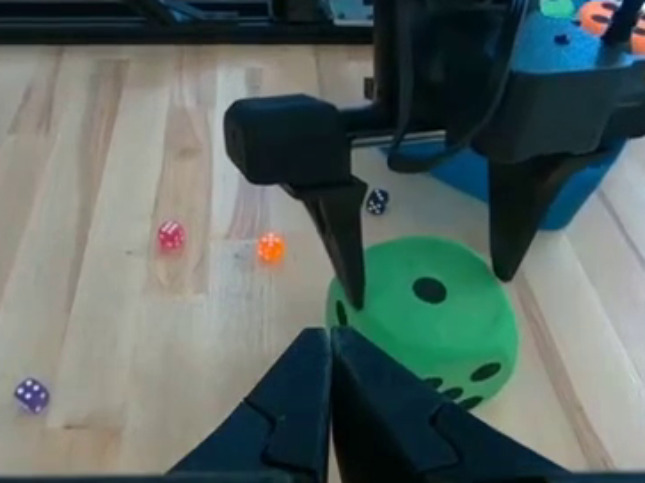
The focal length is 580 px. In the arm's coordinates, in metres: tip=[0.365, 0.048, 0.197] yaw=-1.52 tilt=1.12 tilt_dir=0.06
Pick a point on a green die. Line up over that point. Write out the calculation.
Green die: pixel (436, 316)
Going straight down, the gripper lands: below the image
Offset right in the image ~ 0.059 m
Offset up in the image ~ 0.112 m
Image right, in the arm's axes = (cos(yaw), sin(yaw)) = (cos(-1.52), sin(-1.52)) = (0.051, -0.999)
Image up, in the arm's axes = (-sin(yaw), cos(yaw)) = (0.999, 0.051)
Move = offset right * image right + offset up * image up = 0.059 * (0.051, -0.999) + 0.112 * (0.999, 0.051) = (0.115, -0.053) m
New position = tip + move = (0.365, 0.048) + (0.115, -0.053) = (0.480, -0.005) m
Length of the move = sqrt(0.115**2 + (-0.053)**2) = 0.127 m
Lined up to begin with (within 0.02 m)? 0.127 >= 0.02, so no
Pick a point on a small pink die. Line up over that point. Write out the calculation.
Small pink die: pixel (171, 231)
Going straight down, the gripper lands: below the image
Offset right in the image ~ -0.094 m
Offset up in the image ~ 0.235 m
Image right, in the arm's axes = (cos(yaw), sin(yaw)) = (cos(-1.52), sin(-1.52)) = (0.051, -0.999)
Image up, in the arm's axes = (-sin(yaw), cos(yaw)) = (0.999, 0.051)
Move = offset right * image right + offset up * image up = -0.094 * (0.051, -0.999) + 0.235 * (0.999, 0.051) = (0.230, 0.106) m
New position = tip + move = (0.365, 0.048) + (0.230, 0.106) = (0.595, 0.154) m
Length of the move = sqrt(0.230**2 + 0.106**2) = 0.253 m
Lined up to begin with (within 0.02 m)? 0.253 >= 0.02, so no
